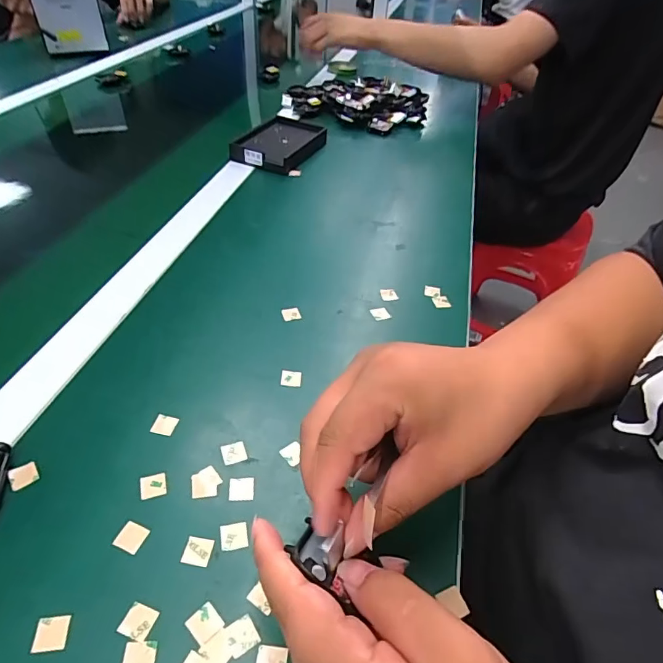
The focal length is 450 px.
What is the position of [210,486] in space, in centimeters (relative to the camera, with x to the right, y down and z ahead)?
(-7.9, 10.0, 28.5)

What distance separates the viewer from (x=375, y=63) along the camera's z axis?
107.8 cm

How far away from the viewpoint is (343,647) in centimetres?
16.7

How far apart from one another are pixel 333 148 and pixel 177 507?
0.58 meters

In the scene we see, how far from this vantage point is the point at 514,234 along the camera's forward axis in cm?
113.8

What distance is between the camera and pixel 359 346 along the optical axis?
1.293 ft

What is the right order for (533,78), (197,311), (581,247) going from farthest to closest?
(581,247), (533,78), (197,311)

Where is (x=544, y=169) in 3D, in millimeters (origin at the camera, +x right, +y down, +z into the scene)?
(461, -349, 1003)

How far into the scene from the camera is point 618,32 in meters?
0.81

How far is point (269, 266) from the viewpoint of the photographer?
1.520ft

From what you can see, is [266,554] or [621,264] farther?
[621,264]

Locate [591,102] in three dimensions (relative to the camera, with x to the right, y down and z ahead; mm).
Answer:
(509, -448, 918)

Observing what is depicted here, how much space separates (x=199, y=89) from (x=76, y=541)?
5.159ft

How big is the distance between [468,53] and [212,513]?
0.84 m

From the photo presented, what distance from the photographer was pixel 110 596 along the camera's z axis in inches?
9.30

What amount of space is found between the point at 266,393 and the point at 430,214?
35.2cm

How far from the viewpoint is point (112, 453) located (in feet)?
0.98

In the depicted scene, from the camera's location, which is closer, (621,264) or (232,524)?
(232,524)

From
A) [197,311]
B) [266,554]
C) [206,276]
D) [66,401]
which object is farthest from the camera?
[206,276]

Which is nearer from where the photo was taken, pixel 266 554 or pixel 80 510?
pixel 266 554

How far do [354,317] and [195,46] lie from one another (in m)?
1.22

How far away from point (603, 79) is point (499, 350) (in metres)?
0.89

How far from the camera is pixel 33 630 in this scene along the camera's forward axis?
0.22 m
